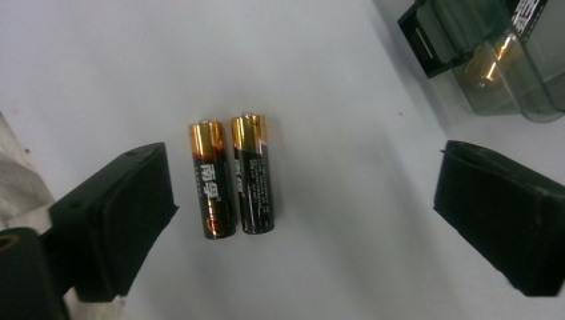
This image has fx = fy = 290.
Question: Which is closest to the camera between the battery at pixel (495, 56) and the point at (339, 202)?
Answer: The battery at pixel (495, 56) is closer to the camera.

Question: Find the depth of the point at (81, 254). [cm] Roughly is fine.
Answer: It's 6 cm away.

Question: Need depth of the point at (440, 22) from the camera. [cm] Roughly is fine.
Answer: 9 cm, roughly.

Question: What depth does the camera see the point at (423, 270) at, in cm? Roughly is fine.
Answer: Around 13 cm.

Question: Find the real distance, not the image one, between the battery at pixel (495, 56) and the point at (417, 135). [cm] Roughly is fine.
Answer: Roughly 4 cm.

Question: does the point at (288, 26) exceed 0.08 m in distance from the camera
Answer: Yes

